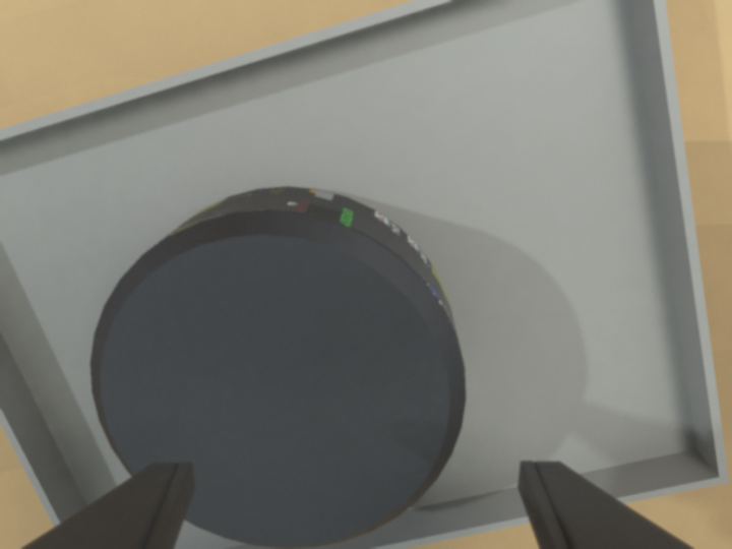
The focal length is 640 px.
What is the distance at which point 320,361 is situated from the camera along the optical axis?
0.137 meters

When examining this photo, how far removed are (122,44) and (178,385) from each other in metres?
0.083

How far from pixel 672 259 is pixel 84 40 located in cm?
15.4

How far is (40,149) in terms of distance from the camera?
0.525 ft

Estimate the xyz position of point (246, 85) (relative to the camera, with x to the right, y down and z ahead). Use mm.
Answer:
(-29, -45, 153)

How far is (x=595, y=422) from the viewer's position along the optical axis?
0.178 metres

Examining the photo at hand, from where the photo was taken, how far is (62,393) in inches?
7.17

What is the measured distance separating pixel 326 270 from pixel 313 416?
0.034 m

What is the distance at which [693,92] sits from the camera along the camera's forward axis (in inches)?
6.01

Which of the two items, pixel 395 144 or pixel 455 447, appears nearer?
pixel 395 144

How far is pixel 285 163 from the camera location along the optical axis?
0.521 ft

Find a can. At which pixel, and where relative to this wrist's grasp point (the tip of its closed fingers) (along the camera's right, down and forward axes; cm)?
[284, 367], offset (-1.6, -1.3, 3.1)

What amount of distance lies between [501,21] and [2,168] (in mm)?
128

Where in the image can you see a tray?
[470,171]

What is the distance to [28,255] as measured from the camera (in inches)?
6.66

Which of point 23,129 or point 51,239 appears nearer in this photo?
point 23,129

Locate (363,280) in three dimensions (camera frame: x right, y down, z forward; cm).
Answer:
(-0.1, 0.1, 13.1)

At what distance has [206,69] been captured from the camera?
0.140 m
